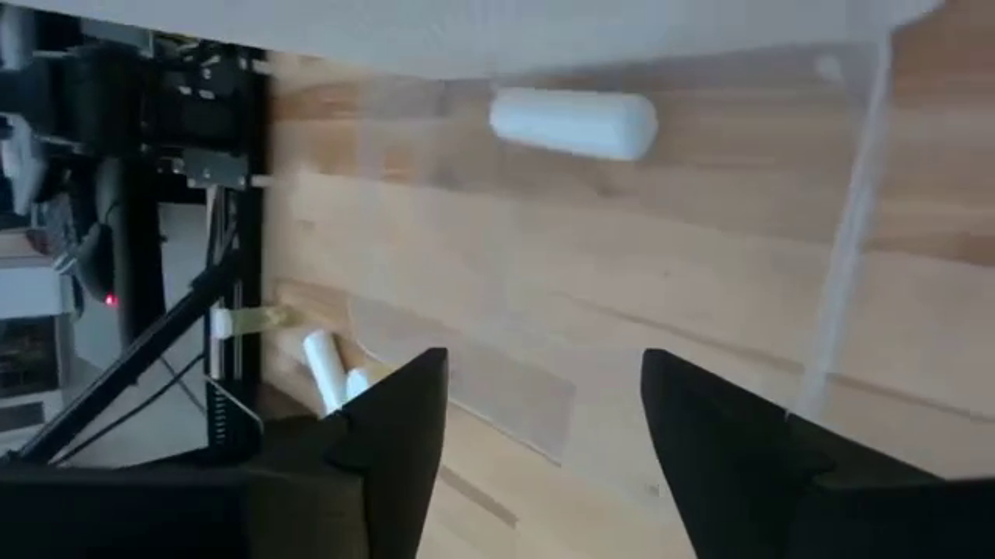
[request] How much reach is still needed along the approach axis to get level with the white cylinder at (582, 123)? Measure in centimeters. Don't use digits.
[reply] twelve centimetres
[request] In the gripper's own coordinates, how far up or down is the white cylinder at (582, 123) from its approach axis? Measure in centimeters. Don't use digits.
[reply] four centimetres up
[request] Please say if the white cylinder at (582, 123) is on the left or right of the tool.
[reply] right
